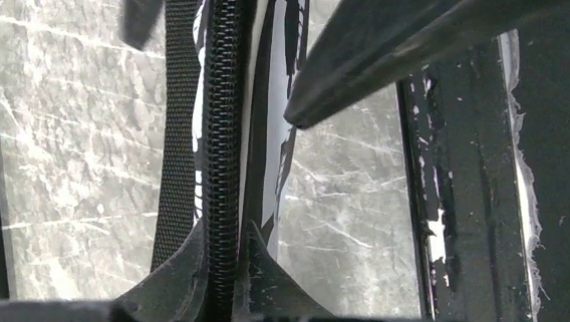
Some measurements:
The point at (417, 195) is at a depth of 32.2 cm.
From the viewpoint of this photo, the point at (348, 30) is 8.6 cm away.
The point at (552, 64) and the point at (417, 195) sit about 12.3 cm from each other.
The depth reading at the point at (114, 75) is 36.7 cm.
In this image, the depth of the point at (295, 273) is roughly 33.6 cm.
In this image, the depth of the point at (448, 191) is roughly 31.8 cm.
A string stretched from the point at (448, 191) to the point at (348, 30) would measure 25.8 cm.
